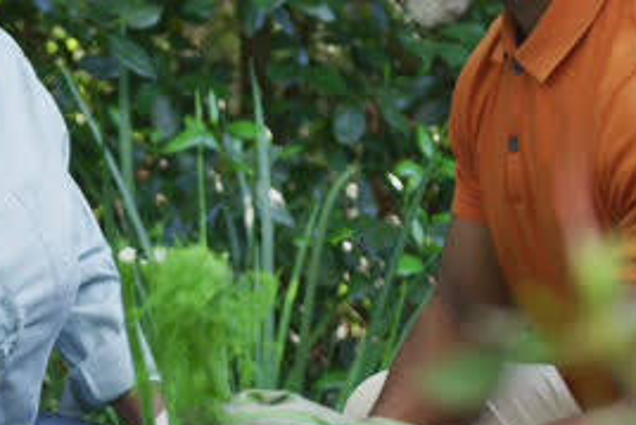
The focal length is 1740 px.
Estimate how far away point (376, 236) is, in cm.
235.4
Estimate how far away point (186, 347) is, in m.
1.419
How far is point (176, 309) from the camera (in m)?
1.400
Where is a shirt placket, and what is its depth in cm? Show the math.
Pixel: (516, 138)
Edges: (516, 60), (516, 212)
Apparent size = 212 - 60 = 152 px
True size ≈ 14.6 cm
Depth = focal length * true size / apparent size = 1740 * 14.6 / 152 = 167.1 cm
